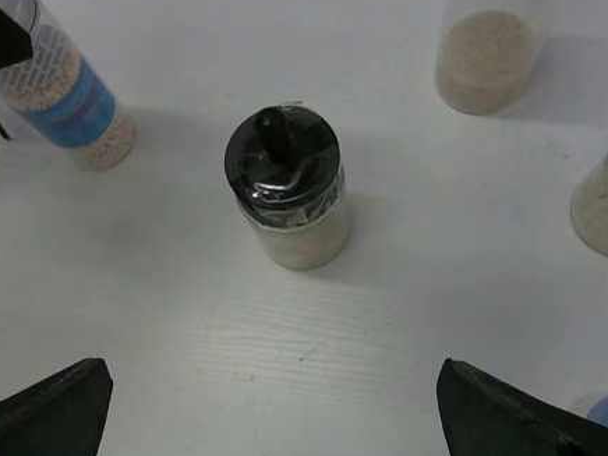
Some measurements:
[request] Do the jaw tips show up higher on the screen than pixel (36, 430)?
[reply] yes
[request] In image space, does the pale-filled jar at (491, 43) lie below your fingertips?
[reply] no
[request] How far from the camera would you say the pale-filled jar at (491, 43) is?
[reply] 32.6 cm
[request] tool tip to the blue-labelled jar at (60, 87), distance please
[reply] 27.0 cm
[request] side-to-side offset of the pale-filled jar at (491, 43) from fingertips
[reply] right: 13.1 cm
